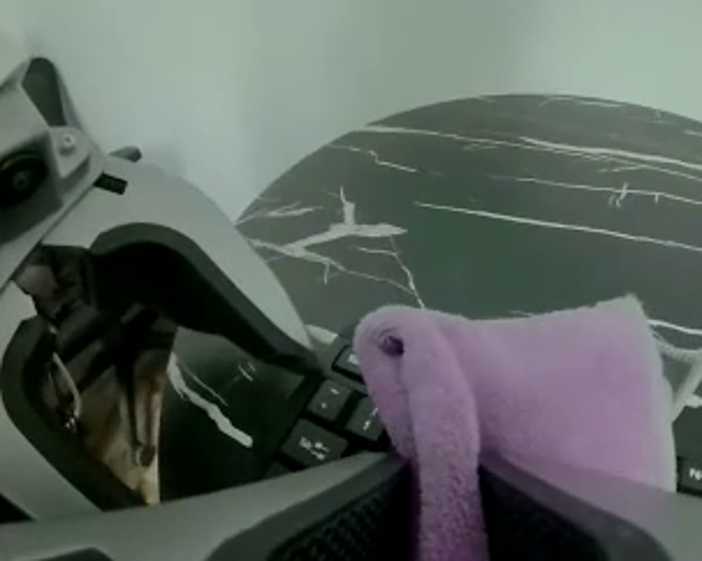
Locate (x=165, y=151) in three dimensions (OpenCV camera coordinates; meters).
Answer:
(-0.483, -0.321, 0.860)

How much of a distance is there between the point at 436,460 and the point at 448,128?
38.1 cm

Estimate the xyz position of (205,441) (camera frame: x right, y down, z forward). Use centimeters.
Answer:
(-7.2, 7.5, 16.0)

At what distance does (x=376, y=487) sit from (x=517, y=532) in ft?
0.12

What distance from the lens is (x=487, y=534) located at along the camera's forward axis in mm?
81

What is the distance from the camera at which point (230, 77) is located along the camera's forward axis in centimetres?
66.3

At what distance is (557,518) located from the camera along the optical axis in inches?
2.18

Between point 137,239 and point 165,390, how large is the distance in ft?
0.34

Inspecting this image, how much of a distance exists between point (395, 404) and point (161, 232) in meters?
0.10

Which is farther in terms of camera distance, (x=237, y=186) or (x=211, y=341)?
(x=237, y=186)

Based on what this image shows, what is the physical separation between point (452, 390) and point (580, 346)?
0.05 m

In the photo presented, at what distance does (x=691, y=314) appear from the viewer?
14.5cm

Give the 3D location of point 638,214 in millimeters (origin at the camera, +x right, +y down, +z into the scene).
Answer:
(229, -56, 219)

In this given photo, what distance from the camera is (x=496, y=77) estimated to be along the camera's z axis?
0.48 meters

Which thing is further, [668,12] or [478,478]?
[668,12]

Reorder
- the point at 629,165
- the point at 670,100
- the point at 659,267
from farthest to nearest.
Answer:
the point at 670,100, the point at 629,165, the point at 659,267

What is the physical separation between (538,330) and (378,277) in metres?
0.12

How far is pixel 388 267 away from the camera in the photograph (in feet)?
0.73

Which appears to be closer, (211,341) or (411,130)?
(211,341)

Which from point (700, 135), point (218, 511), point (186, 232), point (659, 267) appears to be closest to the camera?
point (218, 511)

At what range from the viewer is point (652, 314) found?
0.15m

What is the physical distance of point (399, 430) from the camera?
10.1 centimetres

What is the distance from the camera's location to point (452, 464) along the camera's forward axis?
0.287ft
